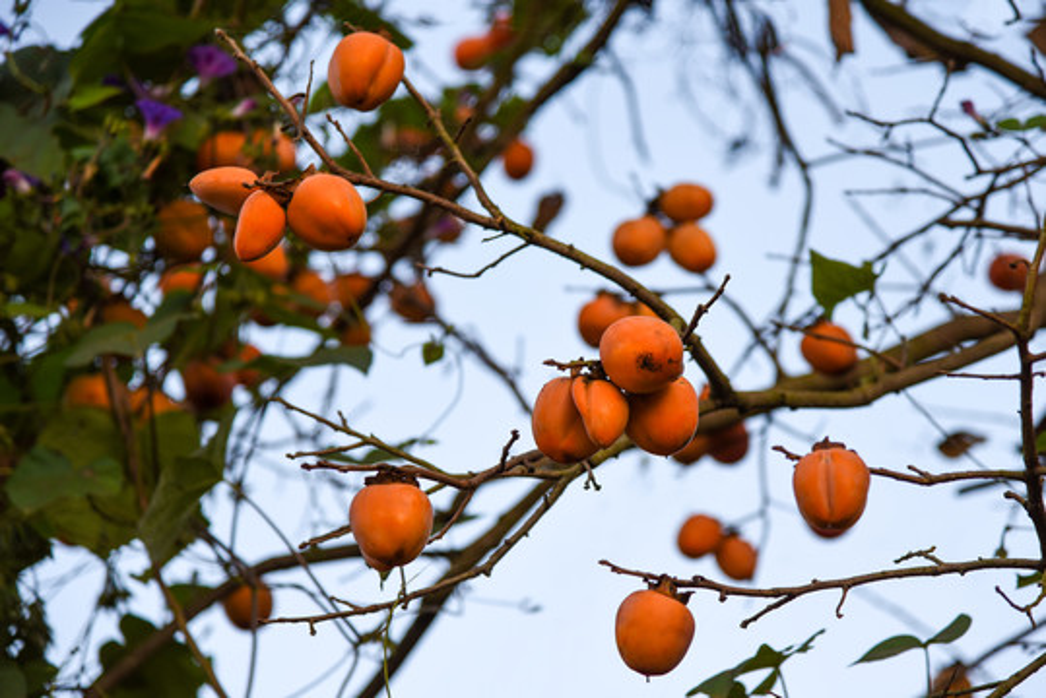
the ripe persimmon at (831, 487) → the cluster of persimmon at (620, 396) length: 0.6 feet
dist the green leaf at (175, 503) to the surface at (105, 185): 1.2 feet
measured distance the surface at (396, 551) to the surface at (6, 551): 2.3 feet
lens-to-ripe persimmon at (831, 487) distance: 4.0 feet
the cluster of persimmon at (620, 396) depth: 3.7 feet
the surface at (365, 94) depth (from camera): 4.1 feet
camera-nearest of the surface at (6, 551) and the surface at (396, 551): The surface at (396, 551)
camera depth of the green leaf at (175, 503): 5.2 feet
